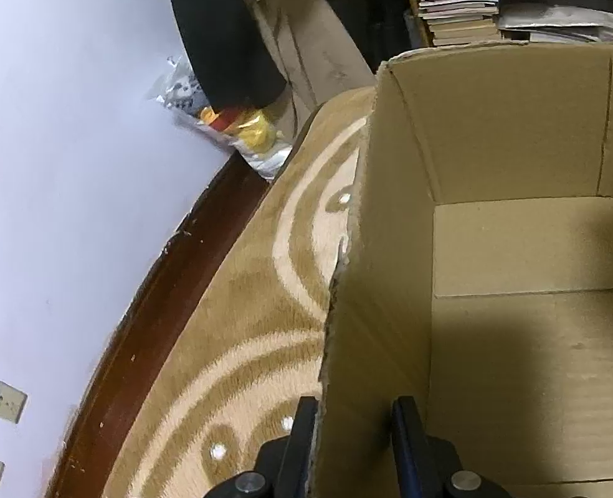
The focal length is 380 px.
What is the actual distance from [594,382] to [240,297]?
25.5cm

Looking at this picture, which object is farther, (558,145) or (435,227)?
(435,227)

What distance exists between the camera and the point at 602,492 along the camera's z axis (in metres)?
0.105

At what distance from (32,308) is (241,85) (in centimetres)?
73.8

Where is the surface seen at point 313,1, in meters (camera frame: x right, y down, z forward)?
(-0.004, -0.603, 0.790)

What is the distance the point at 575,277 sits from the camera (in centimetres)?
17.2

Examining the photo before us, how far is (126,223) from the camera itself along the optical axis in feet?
3.173

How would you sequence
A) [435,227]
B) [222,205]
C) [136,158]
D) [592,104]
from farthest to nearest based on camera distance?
1. [222,205]
2. [136,158]
3. [435,227]
4. [592,104]

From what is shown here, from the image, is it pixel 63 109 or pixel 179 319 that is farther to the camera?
pixel 179 319

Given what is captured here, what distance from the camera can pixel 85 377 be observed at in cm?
89.4

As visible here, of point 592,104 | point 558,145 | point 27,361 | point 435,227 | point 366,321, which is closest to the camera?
point 366,321

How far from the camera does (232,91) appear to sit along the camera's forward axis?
0.879 m

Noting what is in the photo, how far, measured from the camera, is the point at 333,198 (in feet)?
1.078

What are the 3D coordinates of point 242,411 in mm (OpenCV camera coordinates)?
(-45, 105, 235)

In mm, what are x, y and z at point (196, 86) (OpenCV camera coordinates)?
(-285, -417, 892)

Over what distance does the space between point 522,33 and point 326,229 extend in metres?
0.853

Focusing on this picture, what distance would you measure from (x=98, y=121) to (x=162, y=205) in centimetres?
31.9

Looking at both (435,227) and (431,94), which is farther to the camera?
(435,227)

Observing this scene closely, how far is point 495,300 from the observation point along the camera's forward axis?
0.186m

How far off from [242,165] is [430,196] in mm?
1075

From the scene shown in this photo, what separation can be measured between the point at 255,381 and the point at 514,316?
168 millimetres

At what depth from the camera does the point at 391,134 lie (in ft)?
0.517

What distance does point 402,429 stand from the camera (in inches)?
3.52
